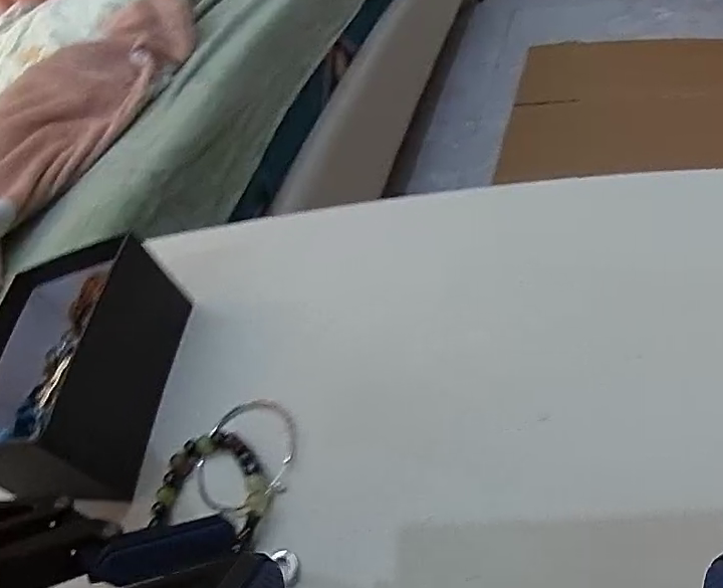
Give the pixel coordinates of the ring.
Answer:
(288, 563)

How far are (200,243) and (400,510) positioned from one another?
22.4 cm

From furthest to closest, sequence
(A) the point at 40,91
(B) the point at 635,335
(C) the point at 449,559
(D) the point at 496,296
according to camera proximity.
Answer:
(A) the point at 40,91 > (D) the point at 496,296 > (B) the point at 635,335 > (C) the point at 449,559

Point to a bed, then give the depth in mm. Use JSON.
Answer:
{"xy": [131, 109], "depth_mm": 582}

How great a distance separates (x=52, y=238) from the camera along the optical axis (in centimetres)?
49.1

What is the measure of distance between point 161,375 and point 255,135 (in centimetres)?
39.4

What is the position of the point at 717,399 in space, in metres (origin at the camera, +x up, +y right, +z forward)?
(-0.032, 0.115, 0.175)

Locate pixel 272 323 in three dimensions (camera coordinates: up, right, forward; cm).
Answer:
(-1.3, -4.2, 29.3)

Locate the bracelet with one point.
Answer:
(226, 475)

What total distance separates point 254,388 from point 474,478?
114mm

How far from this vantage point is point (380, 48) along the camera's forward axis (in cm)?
91.0

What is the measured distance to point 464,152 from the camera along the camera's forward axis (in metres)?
1.075

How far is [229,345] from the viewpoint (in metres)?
0.297

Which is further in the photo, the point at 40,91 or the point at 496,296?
the point at 40,91

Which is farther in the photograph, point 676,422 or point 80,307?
point 80,307

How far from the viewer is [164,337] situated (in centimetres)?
30.5

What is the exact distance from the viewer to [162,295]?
12.11 inches

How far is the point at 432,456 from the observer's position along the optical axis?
211mm

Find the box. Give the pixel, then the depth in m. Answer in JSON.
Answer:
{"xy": [100, 360], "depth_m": 0.263}

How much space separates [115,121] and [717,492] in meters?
0.604

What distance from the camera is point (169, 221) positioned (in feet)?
1.709
